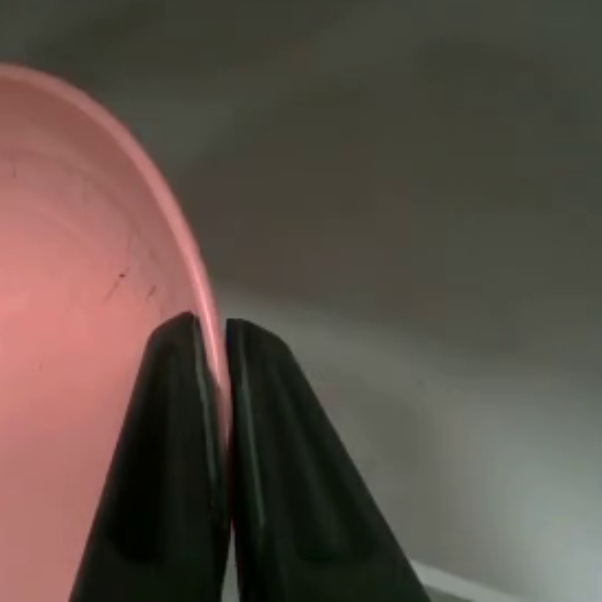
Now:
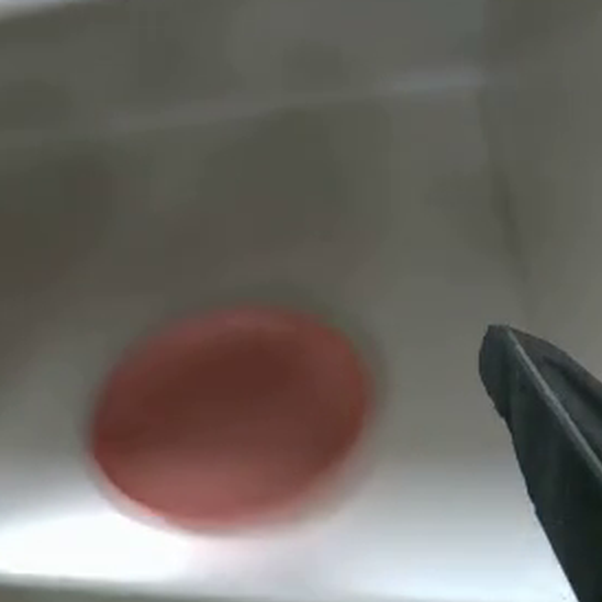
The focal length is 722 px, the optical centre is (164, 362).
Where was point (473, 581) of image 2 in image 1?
out of view
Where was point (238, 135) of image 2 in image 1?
out of view
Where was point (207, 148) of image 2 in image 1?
out of view
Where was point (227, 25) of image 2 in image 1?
out of view
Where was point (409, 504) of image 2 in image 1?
out of view
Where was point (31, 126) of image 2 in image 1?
out of view
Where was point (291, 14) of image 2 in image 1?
out of view
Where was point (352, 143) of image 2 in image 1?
out of view
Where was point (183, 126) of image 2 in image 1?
out of view
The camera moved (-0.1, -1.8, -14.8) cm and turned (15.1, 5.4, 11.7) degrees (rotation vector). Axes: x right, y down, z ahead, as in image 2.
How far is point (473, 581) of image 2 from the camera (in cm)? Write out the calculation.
Match in image 1: out of view, so can't triangulate
Estimated depth: about 32.7 cm
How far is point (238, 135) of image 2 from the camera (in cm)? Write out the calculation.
Match in image 1: out of view, so can't triangulate
Estimated depth: about 67.8 cm
